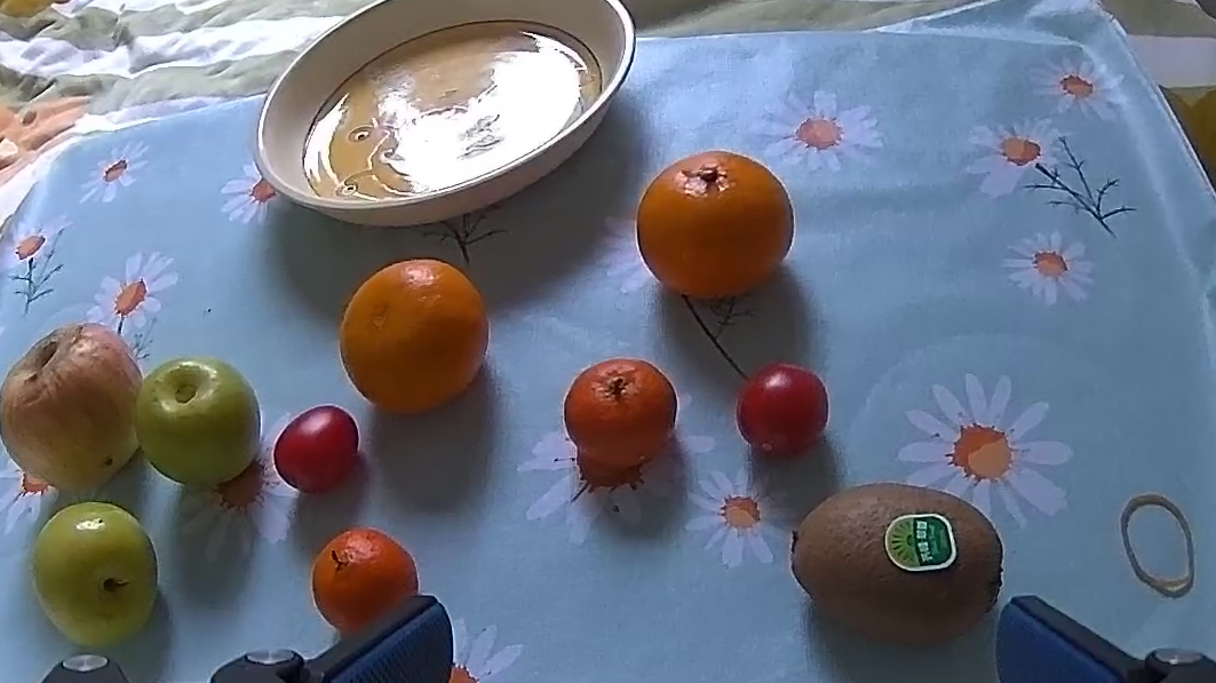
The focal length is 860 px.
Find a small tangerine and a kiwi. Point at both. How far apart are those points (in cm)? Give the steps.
Small tangerine: at (363, 576), depth ≈ 25.9 cm
Kiwi: at (895, 561), depth ≈ 24.7 cm
Gap in the image plane ≈ 16.9 cm
Depth gap = 25.9 - 24.7 = 1.2 cm
Total distance = √(gap in the image plane² + depth gap²) = √(16.9² + 1.2²) = 16.9 cm
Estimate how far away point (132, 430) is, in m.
0.304
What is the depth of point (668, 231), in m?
0.320
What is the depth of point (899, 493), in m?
0.263
